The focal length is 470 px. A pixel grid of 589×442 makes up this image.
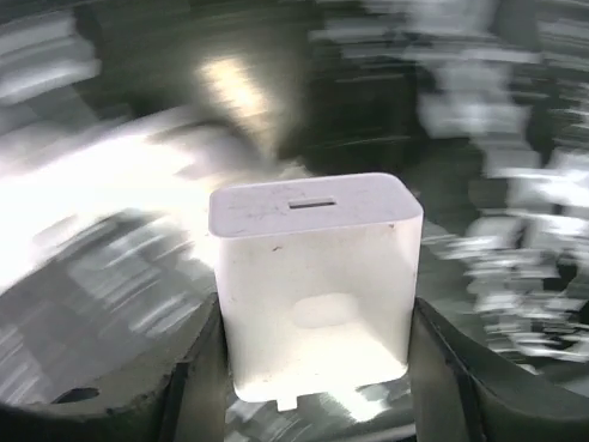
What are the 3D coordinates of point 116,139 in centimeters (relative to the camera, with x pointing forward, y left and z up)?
(19.9, 7.2, 3.3)

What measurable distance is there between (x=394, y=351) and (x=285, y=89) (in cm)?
10.0

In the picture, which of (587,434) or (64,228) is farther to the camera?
(64,228)

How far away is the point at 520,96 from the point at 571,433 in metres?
0.139

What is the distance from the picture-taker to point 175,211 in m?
0.213

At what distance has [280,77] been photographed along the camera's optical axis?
0.559ft

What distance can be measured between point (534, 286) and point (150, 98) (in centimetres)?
17.7

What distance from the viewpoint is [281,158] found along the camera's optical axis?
188 mm

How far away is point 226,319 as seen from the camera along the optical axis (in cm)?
12.0

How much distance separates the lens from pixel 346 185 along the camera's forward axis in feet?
0.426

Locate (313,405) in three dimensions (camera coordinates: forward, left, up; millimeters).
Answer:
(273, -11, -110)

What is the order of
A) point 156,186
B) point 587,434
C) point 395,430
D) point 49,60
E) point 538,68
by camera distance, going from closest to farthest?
1. point 587,434
2. point 538,68
3. point 49,60
4. point 156,186
5. point 395,430

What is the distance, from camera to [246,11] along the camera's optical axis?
0.161m

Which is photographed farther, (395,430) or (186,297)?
(395,430)

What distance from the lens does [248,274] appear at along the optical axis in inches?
4.40

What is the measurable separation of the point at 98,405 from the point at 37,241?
0.651 feet

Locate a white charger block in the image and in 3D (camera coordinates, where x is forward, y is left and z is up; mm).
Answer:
[313, 265], at (112, -5, -11)

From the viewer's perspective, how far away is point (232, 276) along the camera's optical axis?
112 mm
